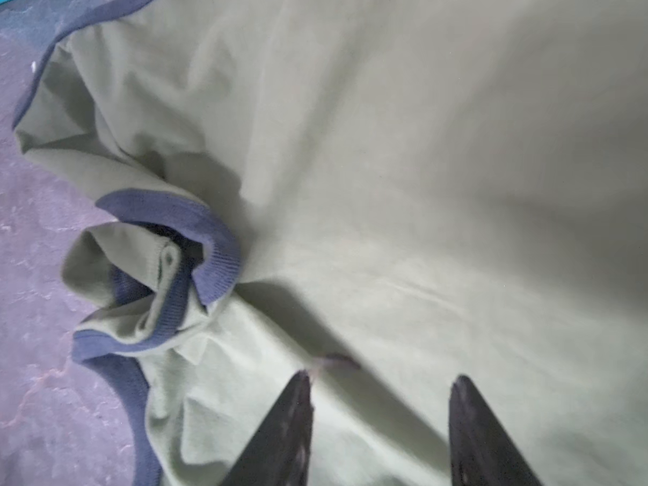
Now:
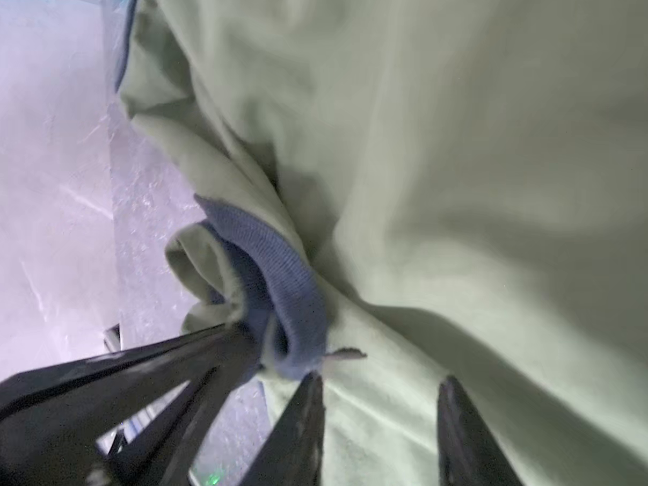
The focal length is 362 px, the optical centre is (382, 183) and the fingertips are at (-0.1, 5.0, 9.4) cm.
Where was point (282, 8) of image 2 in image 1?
[183, 78]
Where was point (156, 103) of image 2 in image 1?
[55, 139]
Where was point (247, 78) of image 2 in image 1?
[147, 120]
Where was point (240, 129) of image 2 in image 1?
[138, 159]
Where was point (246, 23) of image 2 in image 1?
[152, 83]
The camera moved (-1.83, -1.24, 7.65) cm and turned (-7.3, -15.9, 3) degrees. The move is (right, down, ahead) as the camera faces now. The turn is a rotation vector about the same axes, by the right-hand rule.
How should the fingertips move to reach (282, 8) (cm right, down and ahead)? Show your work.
Same point in image 1: (183, 78)
Lens distortion: small
Without the rotation = (183, 78) rotated by (7.3, 15.9, -3) degrees = (288, 47)
Parallax in y = 47 - 8 = 39 px
Pixels from centre = 47 - 183 = -136 px
Depth = (focal length * move down - pixels from centre * move ahead) / parallax = (362 * (-1.24) - (-136) * 7.65) / 39 = (-448.88 - (-1040.4)) / 39 = 591.52 / 39 = 15.2 cm
Right of the camera: about -4.2 cm
Down from the camera: about -6.9 cm
From the fingertips = (right, down, depth) - fingertips = (-4.2, -6.9, 15.2) - (-0.1, 5.0, 9.4) = (-4.1, -11.9, 5.8) cm
If I closed now, would that point be between the fingertips? no
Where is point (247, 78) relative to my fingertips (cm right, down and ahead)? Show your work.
Same point in image 1: (147, 120)
Lens distortion: small, but non-square pixels can throw off triangulation
Depth: about 15.6 cm
Right of the camera: about -5.8 cm
Down from the camera: about -4.2 cm
From the fingertips = (right, down, depth) - fingertips = (-5.8, -4.2, 15.6) - (-0.1, 5.0, 9.4) = (-5.7, -9.2, 6.2) cm
If I closed now, would that point be between the fingertips? no
